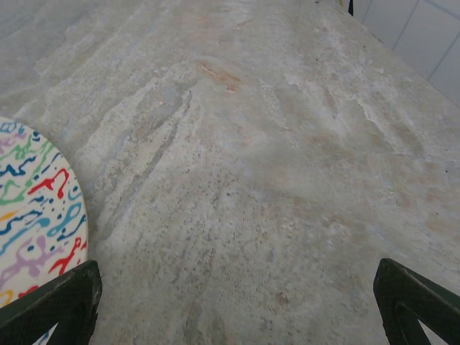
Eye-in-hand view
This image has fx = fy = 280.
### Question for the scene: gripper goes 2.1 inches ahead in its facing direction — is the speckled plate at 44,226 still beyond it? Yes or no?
no

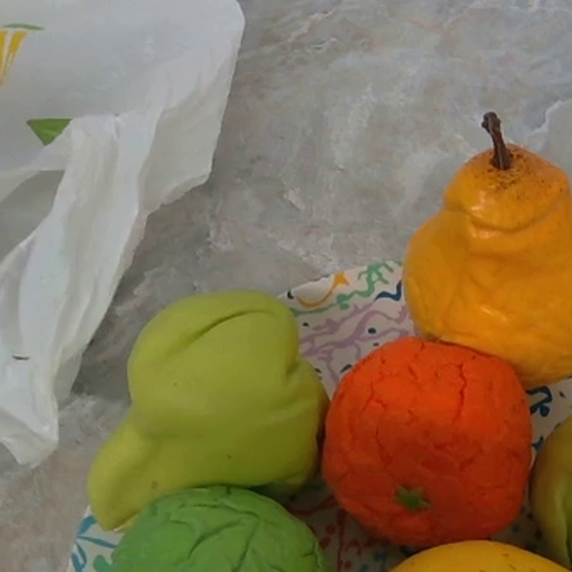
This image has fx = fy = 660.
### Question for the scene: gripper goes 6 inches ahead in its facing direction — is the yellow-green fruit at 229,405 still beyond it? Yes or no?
no

